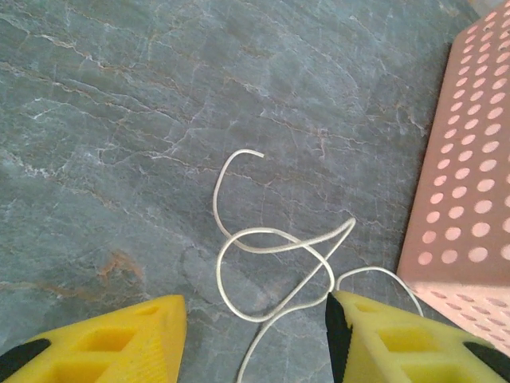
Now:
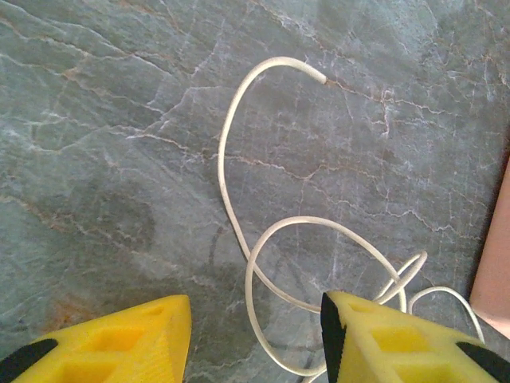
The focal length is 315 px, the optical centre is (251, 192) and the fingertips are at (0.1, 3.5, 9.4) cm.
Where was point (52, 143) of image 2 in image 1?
[110, 160]
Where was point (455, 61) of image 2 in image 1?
[372, 108]
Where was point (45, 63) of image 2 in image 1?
[107, 116]
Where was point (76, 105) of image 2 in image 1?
[123, 139]
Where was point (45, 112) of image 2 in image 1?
[107, 143]
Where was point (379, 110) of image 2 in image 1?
[317, 141]
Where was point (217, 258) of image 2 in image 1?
[208, 233]
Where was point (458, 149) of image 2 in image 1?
[380, 168]
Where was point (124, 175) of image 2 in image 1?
[150, 180]
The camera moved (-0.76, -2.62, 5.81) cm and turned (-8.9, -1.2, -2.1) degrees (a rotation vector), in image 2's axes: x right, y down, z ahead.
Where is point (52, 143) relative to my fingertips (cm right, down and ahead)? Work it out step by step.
Match in image 1: (110, 160)
Lens distortion: small
Without the rotation = (110, 160) rotated by (8.9, 1.2, 2.1) degrees = (116, 105)
Parallax in x = 116 - 52 = 64 px
Pixels from centre = 116 - 251 = -135 px
Depth = (focal length × move right - pixels from centre × move ahead) / parallax = (315 × (-0.76) - (-135) × 5.81) / 64 = (-239.4 - (-784.35)) / 64 = 544.95 / 64 = 8.5 cm
Right of the camera = (x - centre x) × depth / focal length = (52 - 251) × 8.5 / 315 = -5.4 cm
Down from the camera = (y - centre y) × depth / focal length = (143 - 192) × 8.5 / 315 = -1.3 cm
Offset = (right, down, depth) - fingertips = (-5.4, -1.3, 8.5) - (0.1, 3.5, 9.4) = (-5.5, -4.8, -0.9) cm
Is that point where the fingertips would close? no
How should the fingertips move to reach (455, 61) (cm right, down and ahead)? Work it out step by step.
Match in image 1: (372, 108)
Lens distortion: small
Without the rotation = (372, 108) rotated by (8.9, 1.2, 2.1) degrees = (391, 57)
Parallax in x = 391 - 455 = -64 px
Pixels from centre = 391 - 251 = 140 px
Depth = (focal length × move right - pixels from centre × move ahead) / parallax = (315 × (-0.76) - 140 × 5.81) / (-64) = (-239.4 - 813.4) / (-64) = -1052.8 / (-64) = 16.4 cm
Right of the camera ≈ 10.8 cm
Down from the camera ≈ -6.9 cm
Offset = (right, down, depth) - fingertips = (10.8, -6.9, 16.4) - (0.1, 3.5, 9.4) = (10.7, -10.4, 7.0) cm
Is that point where the fingertips would close? no
